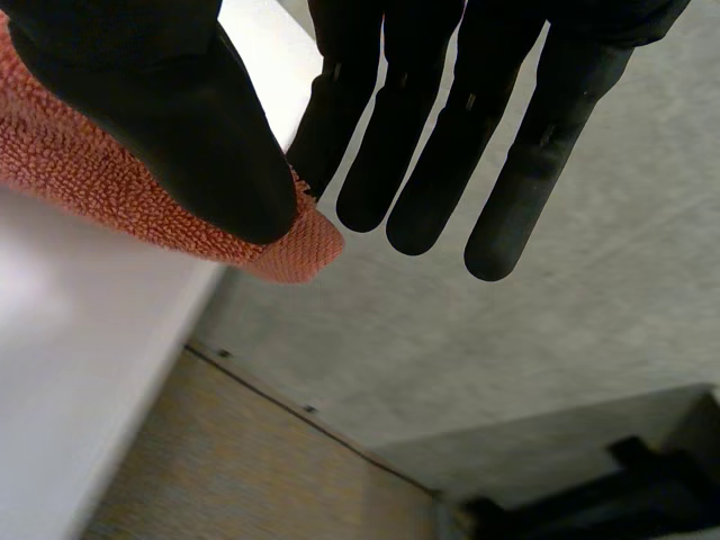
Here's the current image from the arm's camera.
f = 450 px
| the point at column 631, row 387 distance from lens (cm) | 94.4 |
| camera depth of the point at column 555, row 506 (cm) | 119.5 |
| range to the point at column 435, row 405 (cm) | 104.5 |
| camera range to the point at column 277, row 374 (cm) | 103.0 |
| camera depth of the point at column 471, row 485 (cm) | 124.6 |
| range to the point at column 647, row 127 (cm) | 62.4 |
